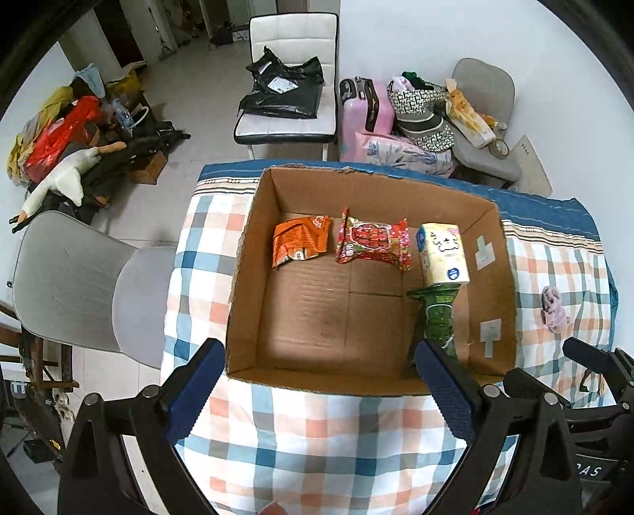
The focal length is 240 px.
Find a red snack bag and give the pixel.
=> (x=373, y=242)
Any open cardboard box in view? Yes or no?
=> Yes
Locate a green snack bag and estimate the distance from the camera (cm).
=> (x=438, y=317), 29cm
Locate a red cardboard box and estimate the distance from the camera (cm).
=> I don't see a red cardboard box.
